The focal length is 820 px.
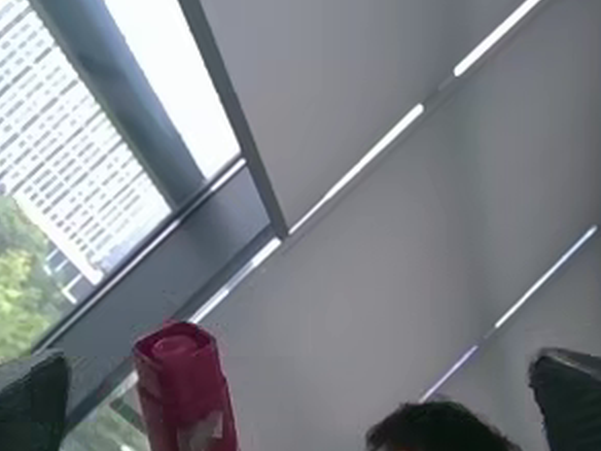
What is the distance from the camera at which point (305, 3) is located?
1.242 metres

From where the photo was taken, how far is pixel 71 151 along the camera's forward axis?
1.661 meters

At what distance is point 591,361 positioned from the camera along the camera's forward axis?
0.315ft

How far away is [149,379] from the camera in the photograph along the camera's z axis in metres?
0.103

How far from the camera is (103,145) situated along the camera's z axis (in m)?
1.688
